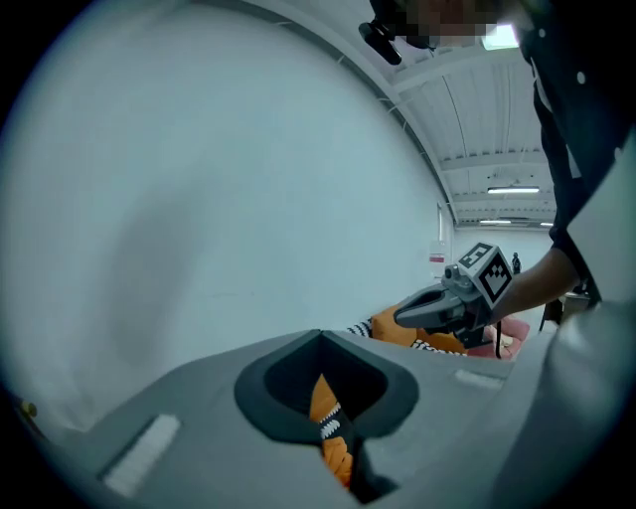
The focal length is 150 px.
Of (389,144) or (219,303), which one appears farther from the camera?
(389,144)

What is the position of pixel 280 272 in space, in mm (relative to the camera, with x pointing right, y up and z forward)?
(-153, -69, 578)

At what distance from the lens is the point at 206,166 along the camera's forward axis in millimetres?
381

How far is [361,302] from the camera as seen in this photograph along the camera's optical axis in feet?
2.90

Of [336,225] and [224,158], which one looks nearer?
[224,158]

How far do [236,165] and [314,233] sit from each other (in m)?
0.42

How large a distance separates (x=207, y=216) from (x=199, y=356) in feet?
1.57

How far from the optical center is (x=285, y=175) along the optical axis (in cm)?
56.8

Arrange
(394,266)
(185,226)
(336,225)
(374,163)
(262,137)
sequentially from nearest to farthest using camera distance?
(185,226) → (262,137) → (336,225) → (374,163) → (394,266)

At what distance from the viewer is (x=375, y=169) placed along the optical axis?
0.96 m

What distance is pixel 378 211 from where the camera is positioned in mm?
990

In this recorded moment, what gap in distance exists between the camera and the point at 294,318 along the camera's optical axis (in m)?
0.61

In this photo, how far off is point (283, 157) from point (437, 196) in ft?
9.76

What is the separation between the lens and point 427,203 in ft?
5.85

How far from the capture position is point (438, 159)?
1939mm

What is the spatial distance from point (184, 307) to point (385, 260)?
3.772 feet

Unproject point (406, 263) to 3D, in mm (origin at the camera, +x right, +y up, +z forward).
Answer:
(848, -83, 1337)

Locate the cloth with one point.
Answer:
(343, 462)
